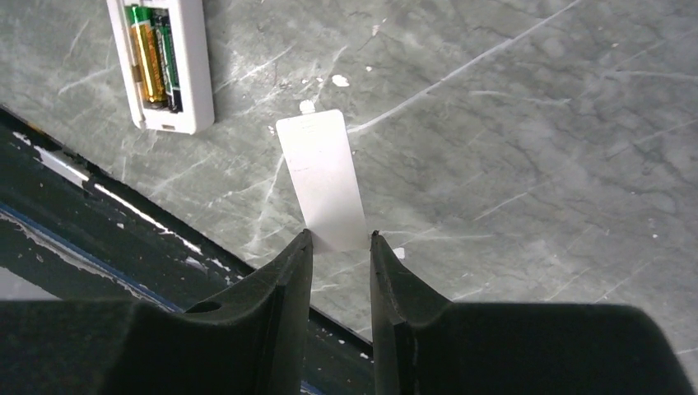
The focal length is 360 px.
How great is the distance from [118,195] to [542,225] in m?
0.26

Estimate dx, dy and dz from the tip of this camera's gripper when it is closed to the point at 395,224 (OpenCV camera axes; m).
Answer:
(0.029, -0.002, 0.061)

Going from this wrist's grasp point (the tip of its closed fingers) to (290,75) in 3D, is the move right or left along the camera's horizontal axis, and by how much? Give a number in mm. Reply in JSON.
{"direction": "left", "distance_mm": 27}

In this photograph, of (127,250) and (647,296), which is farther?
(127,250)

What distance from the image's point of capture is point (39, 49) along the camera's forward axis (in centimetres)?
19.0

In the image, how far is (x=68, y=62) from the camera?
191mm

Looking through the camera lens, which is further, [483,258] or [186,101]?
[483,258]

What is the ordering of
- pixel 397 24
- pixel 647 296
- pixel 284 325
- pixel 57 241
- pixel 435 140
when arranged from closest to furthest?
1. pixel 284 325
2. pixel 397 24
3. pixel 435 140
4. pixel 647 296
5. pixel 57 241

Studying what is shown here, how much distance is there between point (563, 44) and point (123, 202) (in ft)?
0.86

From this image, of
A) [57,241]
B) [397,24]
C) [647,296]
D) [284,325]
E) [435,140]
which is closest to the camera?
[284,325]

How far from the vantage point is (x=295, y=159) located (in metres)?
0.13

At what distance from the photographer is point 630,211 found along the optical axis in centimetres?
18.9

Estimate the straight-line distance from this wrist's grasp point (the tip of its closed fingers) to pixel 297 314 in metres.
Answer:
0.05

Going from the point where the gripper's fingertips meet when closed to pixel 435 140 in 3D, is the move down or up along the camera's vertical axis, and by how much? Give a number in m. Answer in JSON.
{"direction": "up", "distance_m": 0.047}

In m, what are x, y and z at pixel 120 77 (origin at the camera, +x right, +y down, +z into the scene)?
(-0.127, -0.064, 0.191)

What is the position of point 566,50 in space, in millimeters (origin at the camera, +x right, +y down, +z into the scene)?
(95, -65, 159)

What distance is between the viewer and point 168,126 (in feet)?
0.60

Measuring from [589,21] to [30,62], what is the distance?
0.926 feet

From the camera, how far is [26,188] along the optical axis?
232 millimetres

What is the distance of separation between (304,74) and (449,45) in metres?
0.07

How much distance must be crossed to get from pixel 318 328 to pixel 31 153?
21.6cm

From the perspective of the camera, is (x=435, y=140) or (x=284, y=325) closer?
(x=284, y=325)

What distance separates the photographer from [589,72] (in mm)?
162

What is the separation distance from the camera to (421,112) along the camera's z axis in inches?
7.06

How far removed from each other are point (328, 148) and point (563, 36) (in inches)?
4.67

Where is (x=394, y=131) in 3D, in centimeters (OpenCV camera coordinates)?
(2.0, -3.3, 18.5)

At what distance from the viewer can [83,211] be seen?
0.771 ft
